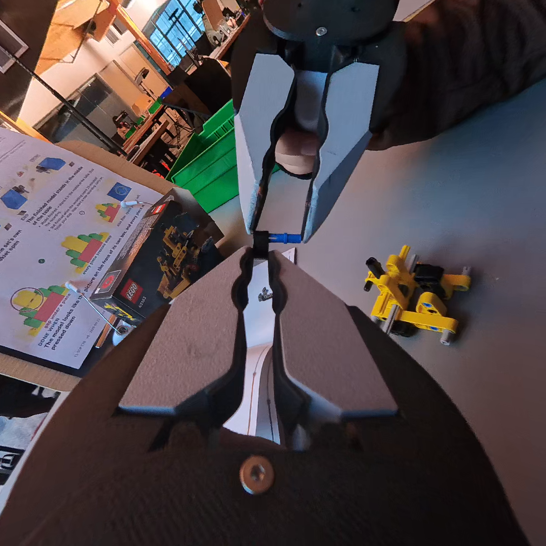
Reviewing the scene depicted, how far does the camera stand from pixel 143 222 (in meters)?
0.34

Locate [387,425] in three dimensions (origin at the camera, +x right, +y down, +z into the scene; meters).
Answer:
(0.025, 0.033, 0.062)

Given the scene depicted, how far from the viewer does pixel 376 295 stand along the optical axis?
233mm

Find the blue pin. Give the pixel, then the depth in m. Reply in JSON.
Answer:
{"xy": [282, 237], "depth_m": 0.146}

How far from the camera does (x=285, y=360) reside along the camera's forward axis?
0.07 m

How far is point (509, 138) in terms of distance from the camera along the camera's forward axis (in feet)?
0.80

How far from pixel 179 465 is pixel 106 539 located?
0.01 m

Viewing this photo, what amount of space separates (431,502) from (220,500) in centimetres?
3.5

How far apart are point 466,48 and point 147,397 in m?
0.33

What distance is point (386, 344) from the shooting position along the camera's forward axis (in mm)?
82

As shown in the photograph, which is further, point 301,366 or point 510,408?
point 510,408

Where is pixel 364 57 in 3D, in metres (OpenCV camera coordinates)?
(0.049, -0.115, 0.157)

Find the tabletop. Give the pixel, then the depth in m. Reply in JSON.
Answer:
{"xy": [506, 196], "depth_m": 0.216}

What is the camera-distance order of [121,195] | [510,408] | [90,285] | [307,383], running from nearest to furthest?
[307,383], [510,408], [90,285], [121,195]

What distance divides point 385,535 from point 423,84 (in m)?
0.31

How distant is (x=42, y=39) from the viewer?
428.4 cm

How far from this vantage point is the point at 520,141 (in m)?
0.24

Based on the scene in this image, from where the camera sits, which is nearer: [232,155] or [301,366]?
[301,366]

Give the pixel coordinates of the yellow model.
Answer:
(413,296)

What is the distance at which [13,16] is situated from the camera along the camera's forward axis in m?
3.95
